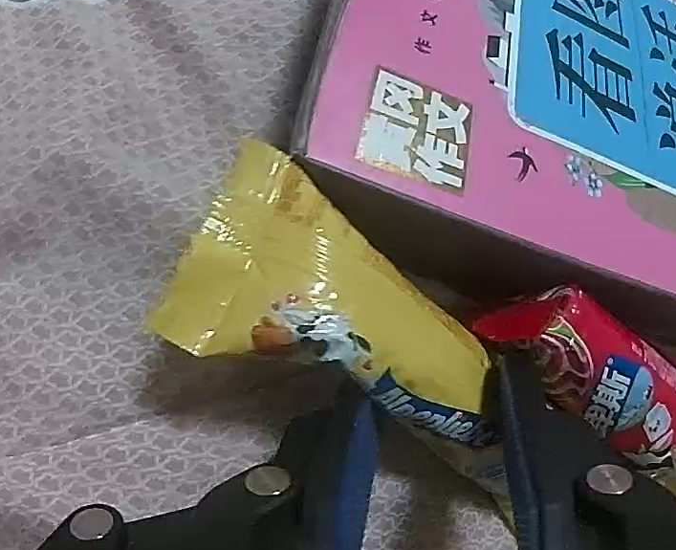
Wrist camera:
Measure pixel (95, 407) to the yellow snack packet at (315, 289), straight line. Report lengths in inches. No need to be exact. Just the number. 2
Checking: how far is pixel (581, 545) from pixel (674, 391)? Report lengths in inches. No need to be exact. Just the number. 3
How far is the yellow snack packet at (315, 289) from me, looking through this camera? Report lengths in inches. No need to be exact. Just the number. 4
I want to know how far pixel (95, 407) is from the camera. Report lengths in inches. No need to be exact. Just the number. 4
how much behind pixel (581, 545) is pixel (654, 99)
Report lengths in inches. No need to be exact. Just the number. 5
